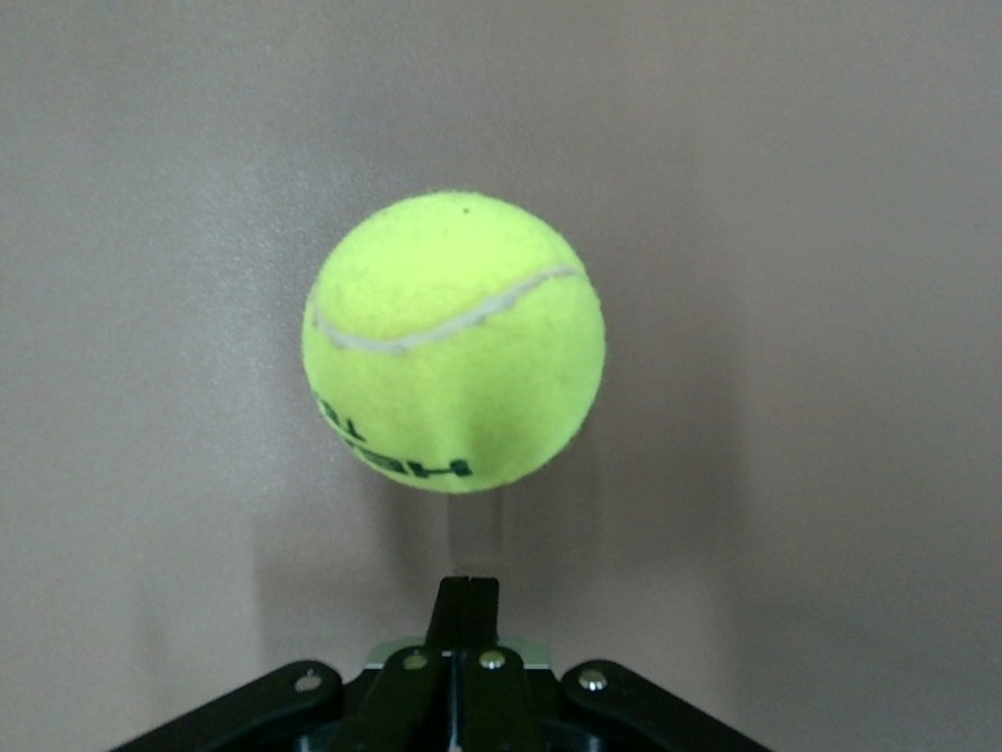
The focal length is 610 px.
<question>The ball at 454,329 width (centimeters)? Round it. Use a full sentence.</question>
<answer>The ball at 454,329 is roughly 6 cm across.</answer>
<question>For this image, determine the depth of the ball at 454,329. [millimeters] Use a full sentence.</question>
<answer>Measured from the camera, the ball at 454,329 is 104 mm away.</answer>
